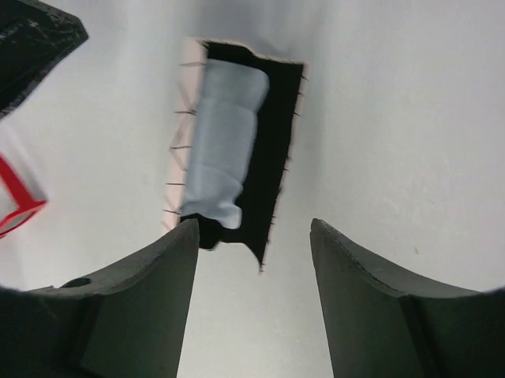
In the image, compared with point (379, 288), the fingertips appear higher.
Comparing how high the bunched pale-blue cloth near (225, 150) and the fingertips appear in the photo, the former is higher.
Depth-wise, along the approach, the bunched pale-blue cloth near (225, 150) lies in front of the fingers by 4 in.
